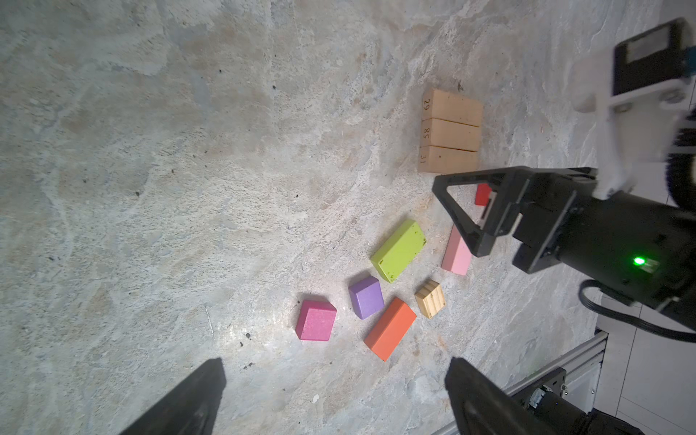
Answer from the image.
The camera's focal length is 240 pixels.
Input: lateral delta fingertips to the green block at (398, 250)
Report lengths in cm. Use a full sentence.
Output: The sideways correction needed to align the end effector with the green block at (398, 250) is 6.7 cm right.
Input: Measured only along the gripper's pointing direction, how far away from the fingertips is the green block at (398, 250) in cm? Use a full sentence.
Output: Along the tool axis, the green block at (398, 250) sits beyond the tool tip by 15.3 cm.
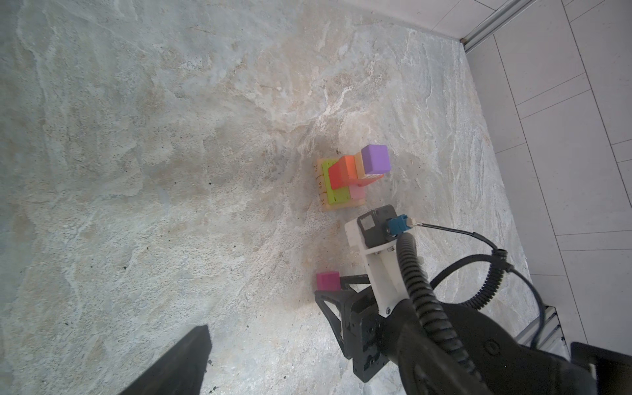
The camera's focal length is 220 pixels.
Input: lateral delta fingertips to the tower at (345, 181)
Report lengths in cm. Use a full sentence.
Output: The sideways correction needed to align the end effector with the tower at (345, 181) is 5.7 cm right.
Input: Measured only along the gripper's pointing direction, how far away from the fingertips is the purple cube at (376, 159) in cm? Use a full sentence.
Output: Along the tool axis, the purple cube at (376, 159) sits beyond the tool tip by 19.8 cm.
